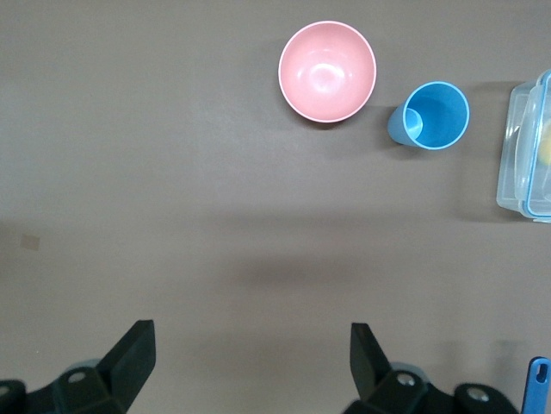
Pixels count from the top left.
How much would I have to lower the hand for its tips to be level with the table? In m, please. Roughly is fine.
0.38 metres
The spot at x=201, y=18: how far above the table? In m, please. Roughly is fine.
0.00 metres
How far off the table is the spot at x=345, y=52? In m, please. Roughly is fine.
0.03 metres
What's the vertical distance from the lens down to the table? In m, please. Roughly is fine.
0.54 metres
